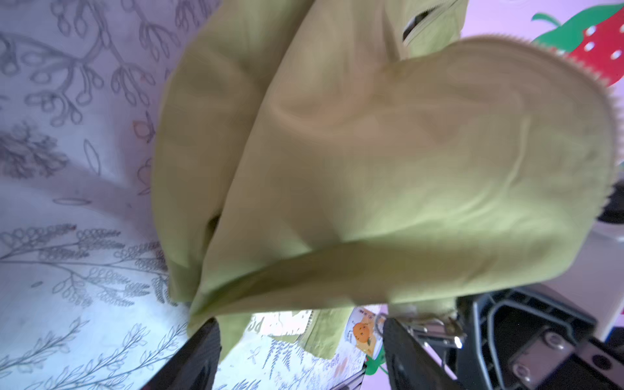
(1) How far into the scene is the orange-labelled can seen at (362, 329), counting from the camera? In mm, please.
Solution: 415
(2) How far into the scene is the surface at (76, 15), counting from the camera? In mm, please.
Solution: 80
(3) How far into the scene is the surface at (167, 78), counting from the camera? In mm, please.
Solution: 106
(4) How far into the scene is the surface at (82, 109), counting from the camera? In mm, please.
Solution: 86
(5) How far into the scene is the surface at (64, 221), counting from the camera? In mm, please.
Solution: 89
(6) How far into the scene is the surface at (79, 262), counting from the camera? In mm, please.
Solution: 95
